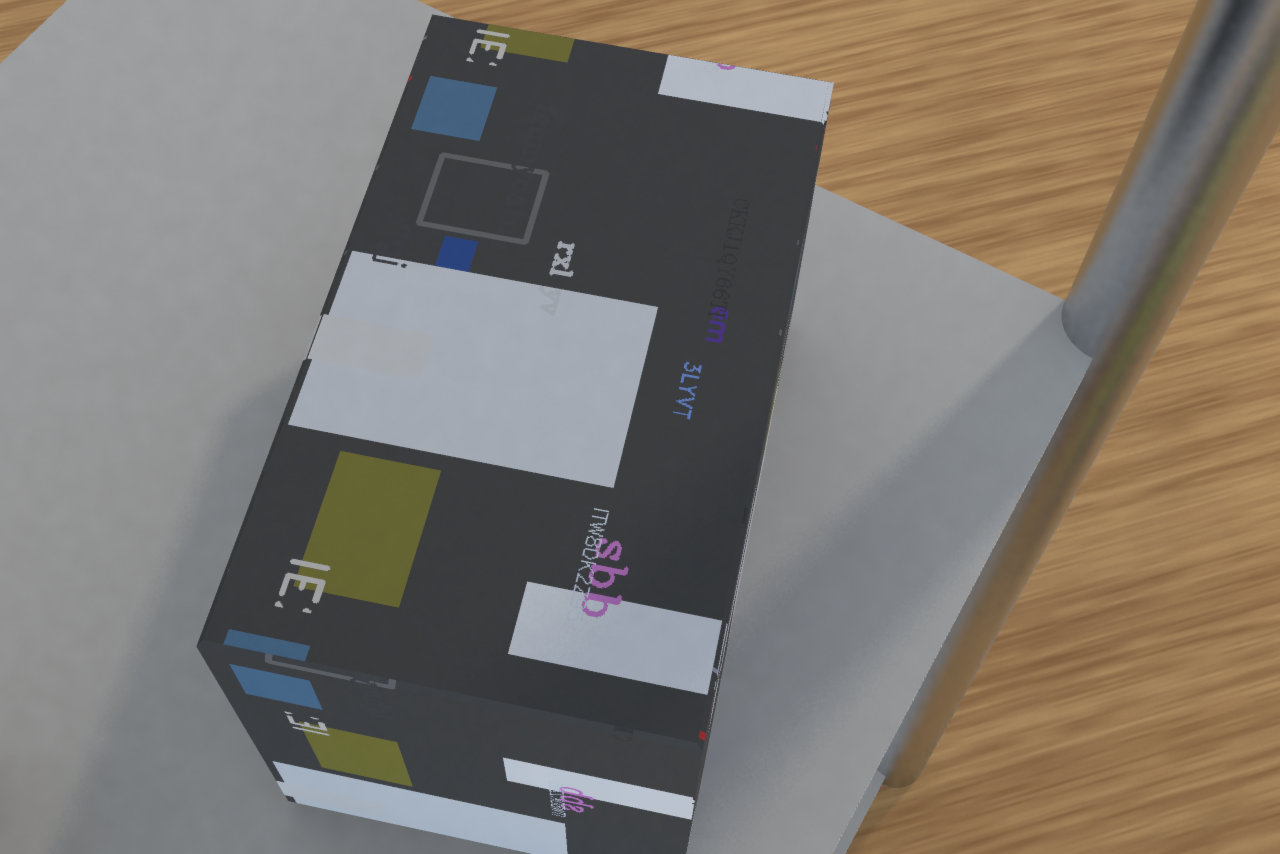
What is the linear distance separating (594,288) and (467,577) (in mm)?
51

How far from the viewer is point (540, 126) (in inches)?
10.12

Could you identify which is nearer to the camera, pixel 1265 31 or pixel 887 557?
pixel 1265 31

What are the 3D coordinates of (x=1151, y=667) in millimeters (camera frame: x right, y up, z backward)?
(191, -90, -594)

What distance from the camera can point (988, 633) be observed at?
446 mm

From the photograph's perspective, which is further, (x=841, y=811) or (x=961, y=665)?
(x=961, y=665)

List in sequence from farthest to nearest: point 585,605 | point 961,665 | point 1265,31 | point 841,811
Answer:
point 961,665 > point 841,811 > point 1265,31 > point 585,605

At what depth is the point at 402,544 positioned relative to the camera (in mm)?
220

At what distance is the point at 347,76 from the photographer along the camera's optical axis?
35.6cm

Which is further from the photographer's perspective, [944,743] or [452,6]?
[452,6]

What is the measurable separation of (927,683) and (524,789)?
0.882 ft

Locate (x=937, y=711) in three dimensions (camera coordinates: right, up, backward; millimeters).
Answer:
(93, -89, -500)

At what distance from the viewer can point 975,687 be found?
1.933ft

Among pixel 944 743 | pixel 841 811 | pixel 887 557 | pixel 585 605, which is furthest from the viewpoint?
pixel 944 743

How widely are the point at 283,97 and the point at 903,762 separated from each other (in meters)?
0.318

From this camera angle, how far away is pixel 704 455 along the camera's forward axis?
0.747 feet

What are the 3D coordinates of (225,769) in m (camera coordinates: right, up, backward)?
(-0.072, -0.060, -0.277)

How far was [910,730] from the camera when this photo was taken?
0.519 m

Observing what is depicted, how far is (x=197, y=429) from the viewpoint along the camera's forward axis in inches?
12.24

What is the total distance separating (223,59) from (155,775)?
0.542 ft

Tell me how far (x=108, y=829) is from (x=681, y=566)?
12.1 centimetres

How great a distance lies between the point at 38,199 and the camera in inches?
13.30
